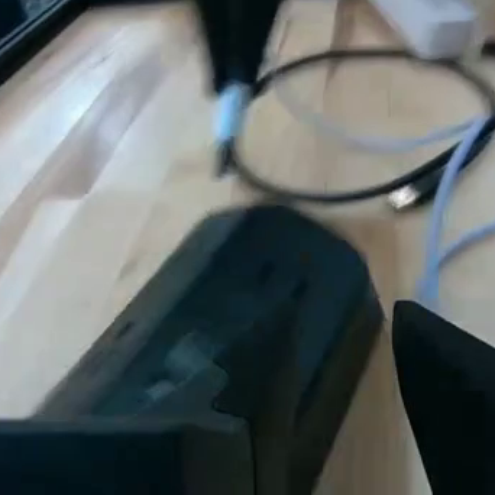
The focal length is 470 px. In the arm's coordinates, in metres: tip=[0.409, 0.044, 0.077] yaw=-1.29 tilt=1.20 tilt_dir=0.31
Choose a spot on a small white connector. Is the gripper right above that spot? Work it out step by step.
Small white connector: at (430, 15)
Where the gripper would land: (351, 465)
Offset right in the picture: about 0.085 m
Offset up in the picture: about 0.313 m
Picture right, in the arm's axes = (cos(yaw), sin(yaw)) = (cos(-1.29), sin(-1.29)) = (0.277, -0.961)
Picture up, in the arm's axes = (-sin(yaw), cos(yaw)) = (0.961, 0.277)
Move = offset right * picture right + offset up * picture up = 0.085 * (0.277, -0.961) + 0.313 * (0.961, 0.277) = (0.324, 0.005) m
Goal = tip + move = (0.409, 0.044) + (0.324, 0.005) = (0.733, 0.049) m
Length of the move = sqrt(0.324^2 + 0.005^2) = 0.324 m
Lined up (within 0.02 m)? 0.324 >= 0.02, so no
